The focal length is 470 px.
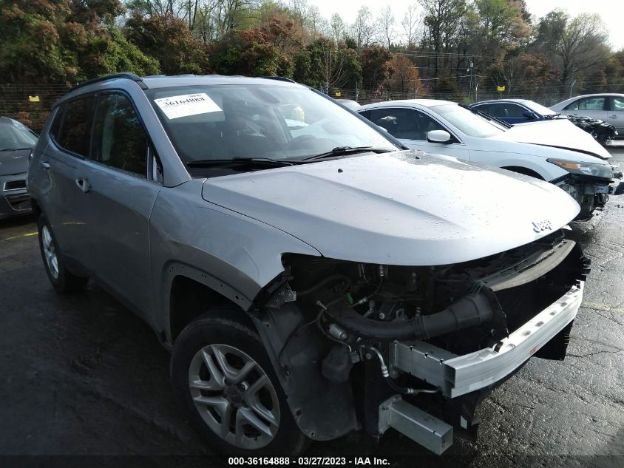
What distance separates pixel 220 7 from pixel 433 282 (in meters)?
42.6

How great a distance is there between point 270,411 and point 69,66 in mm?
19058

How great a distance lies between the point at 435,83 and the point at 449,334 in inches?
1986

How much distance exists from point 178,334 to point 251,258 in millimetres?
908

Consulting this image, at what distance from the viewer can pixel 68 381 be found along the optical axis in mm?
3204

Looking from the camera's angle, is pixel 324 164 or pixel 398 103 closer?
pixel 324 164

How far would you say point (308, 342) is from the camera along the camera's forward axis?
6.68 feet

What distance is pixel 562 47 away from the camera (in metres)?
48.6

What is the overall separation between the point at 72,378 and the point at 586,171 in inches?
233

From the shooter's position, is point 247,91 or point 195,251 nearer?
point 195,251

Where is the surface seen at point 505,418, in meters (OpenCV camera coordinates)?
(1.12, 1.07, 2.74)

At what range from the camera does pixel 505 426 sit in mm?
2661

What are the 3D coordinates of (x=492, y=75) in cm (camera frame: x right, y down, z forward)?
(1758, -1546, 4596)

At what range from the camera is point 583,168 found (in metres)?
5.83

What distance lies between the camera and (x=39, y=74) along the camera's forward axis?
17164mm

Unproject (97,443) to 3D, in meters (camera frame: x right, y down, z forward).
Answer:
(-1.18, 1.16, 2.60)

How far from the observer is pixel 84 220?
3406mm

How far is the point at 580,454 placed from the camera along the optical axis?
2.44 meters

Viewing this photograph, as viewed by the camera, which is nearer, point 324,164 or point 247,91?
point 324,164

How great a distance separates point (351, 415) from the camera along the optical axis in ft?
6.80

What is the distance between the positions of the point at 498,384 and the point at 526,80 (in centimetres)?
4595

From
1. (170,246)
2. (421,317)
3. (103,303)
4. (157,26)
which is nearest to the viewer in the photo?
(421,317)

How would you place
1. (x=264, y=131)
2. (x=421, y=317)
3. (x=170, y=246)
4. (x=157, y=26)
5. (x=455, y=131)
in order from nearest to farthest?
(x=421, y=317) < (x=170, y=246) < (x=264, y=131) < (x=455, y=131) < (x=157, y=26)
